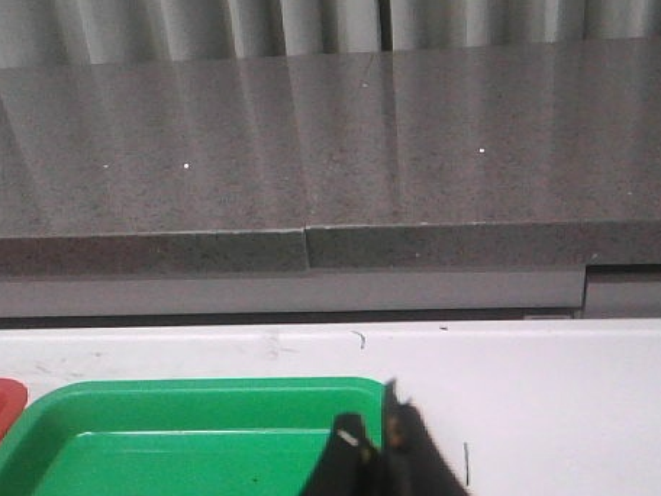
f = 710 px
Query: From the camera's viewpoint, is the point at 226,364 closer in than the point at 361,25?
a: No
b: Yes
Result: b: Yes
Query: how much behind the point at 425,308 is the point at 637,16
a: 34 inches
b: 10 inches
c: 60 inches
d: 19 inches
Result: d: 19 inches
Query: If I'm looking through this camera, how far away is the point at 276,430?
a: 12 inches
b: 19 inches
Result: b: 19 inches
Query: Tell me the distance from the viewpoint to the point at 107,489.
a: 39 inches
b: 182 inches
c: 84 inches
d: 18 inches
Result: d: 18 inches
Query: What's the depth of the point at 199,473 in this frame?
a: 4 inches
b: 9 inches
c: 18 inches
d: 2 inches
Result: c: 18 inches
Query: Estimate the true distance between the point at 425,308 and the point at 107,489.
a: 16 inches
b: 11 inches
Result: b: 11 inches
